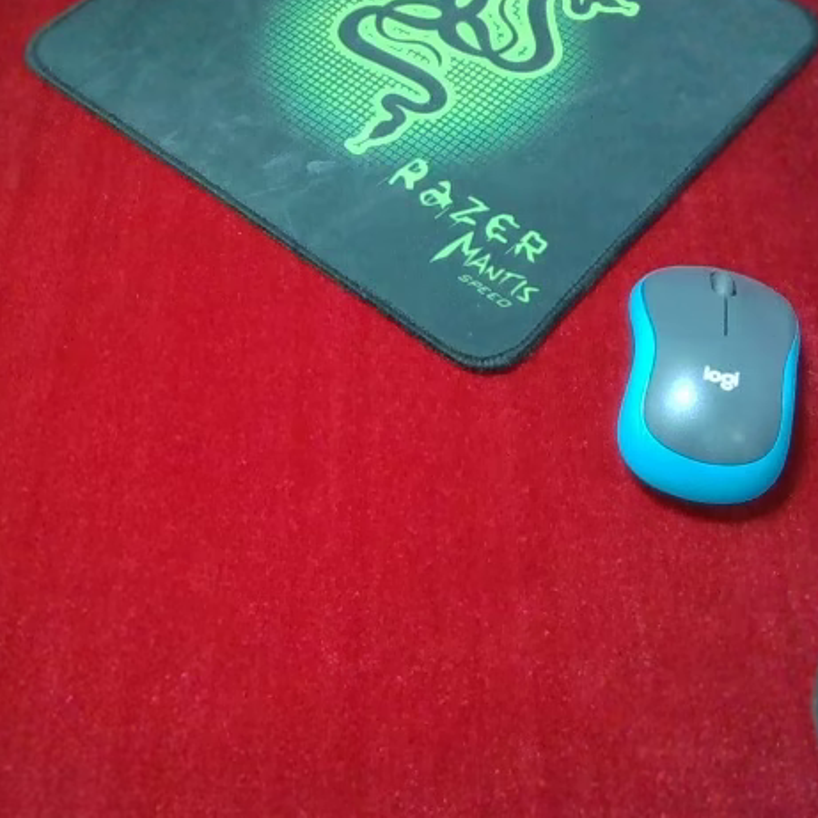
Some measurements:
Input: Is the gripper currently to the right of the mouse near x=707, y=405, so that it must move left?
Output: Nope.
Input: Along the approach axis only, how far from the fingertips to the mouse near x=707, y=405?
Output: Around 21.8 cm.
